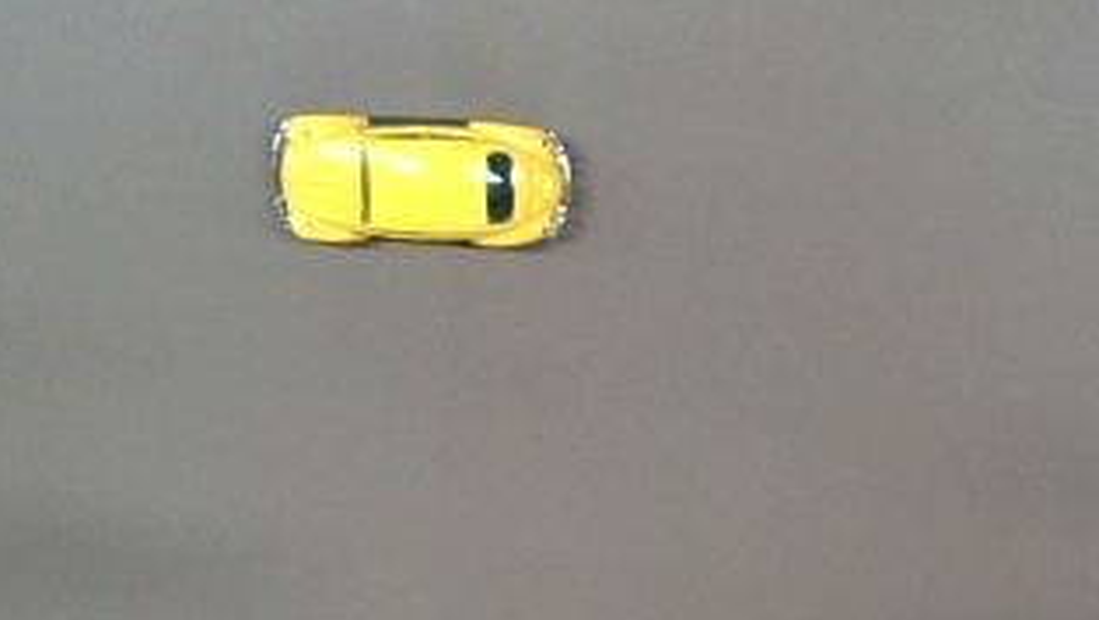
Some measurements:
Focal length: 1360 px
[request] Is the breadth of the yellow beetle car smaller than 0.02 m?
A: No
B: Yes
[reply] A: No
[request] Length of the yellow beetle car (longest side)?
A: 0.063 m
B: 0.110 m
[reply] B: 0.110 m
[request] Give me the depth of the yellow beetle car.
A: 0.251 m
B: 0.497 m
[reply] B: 0.497 m
